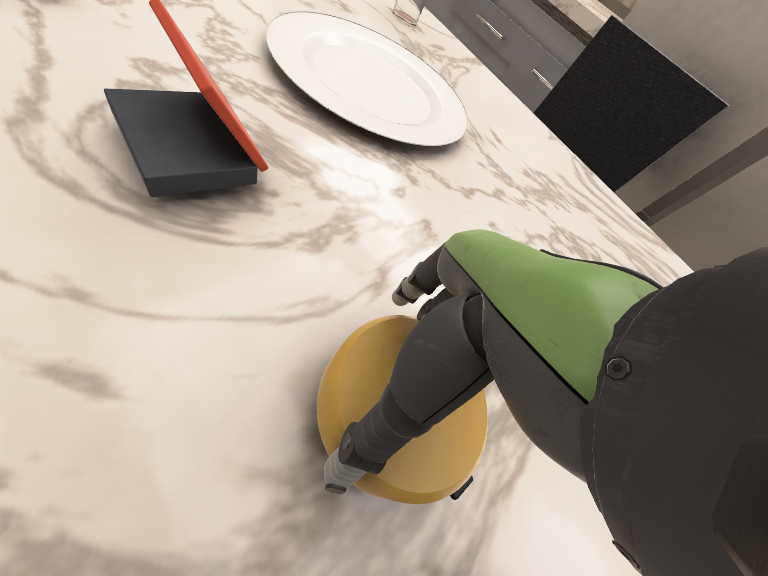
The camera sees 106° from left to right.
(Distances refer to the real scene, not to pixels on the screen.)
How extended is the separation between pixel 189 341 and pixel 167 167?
130 mm

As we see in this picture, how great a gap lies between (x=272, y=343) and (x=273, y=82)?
1.126 ft

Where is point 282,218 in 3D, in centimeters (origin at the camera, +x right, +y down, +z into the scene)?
(-9.3, -6.4, 26.7)

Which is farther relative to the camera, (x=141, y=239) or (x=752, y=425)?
(x=141, y=239)

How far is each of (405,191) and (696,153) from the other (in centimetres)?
173.6

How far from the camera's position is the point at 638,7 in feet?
4.24

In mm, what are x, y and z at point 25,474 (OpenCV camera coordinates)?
(-169, 88, 138)

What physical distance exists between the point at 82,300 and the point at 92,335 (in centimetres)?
2.5

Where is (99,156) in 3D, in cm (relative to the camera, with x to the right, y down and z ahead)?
(-22.6, -10.4, 23.1)

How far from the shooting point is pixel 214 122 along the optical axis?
25.4 centimetres

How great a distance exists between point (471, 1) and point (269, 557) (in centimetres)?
246.2

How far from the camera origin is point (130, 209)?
8.63 inches

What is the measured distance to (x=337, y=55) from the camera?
457 millimetres

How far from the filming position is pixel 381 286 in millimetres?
270

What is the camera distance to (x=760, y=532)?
0.064 ft

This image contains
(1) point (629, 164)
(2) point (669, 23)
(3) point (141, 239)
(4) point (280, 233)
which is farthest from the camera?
(2) point (669, 23)

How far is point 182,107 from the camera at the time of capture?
249 millimetres

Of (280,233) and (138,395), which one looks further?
(280,233)

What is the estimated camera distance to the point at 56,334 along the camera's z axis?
16.7 centimetres

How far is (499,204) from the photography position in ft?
1.39

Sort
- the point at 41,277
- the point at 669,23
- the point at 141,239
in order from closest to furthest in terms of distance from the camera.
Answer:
the point at 41,277 → the point at 141,239 → the point at 669,23

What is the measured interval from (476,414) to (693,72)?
6.295 ft

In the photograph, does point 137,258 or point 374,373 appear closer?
point 374,373
